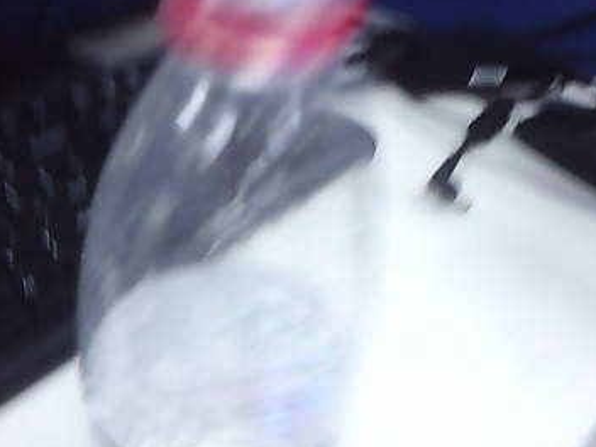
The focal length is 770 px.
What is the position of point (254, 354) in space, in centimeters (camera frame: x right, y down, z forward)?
(-0.8, 2.4, 14.3)

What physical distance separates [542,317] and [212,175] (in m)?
0.292

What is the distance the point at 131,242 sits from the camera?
0.139 m

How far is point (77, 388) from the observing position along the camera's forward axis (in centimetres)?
32.8

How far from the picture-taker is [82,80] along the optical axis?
45.3 centimetres

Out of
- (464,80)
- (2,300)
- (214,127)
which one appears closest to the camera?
(214,127)

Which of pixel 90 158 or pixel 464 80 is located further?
pixel 464 80

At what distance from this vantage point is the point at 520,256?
416mm

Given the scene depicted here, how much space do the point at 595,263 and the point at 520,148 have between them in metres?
0.106

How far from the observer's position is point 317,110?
129 millimetres

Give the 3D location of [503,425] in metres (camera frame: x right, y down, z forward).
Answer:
(0.087, 0.085, 0.329)

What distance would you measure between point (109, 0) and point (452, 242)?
1.238 ft

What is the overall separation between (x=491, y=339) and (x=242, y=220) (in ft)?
0.859

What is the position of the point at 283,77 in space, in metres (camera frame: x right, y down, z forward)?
(-0.002, -0.023, 0.120)

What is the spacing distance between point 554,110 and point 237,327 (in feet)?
1.334

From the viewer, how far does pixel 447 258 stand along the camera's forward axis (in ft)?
1.343

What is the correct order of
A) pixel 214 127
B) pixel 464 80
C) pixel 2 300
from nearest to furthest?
1. pixel 214 127
2. pixel 2 300
3. pixel 464 80

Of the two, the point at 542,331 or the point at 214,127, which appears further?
the point at 542,331

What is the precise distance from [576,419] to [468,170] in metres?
0.181

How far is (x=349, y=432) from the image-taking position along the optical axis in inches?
12.58

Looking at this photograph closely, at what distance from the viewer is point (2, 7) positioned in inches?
21.90

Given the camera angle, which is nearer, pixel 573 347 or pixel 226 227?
pixel 226 227

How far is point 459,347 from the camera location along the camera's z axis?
1.186 feet
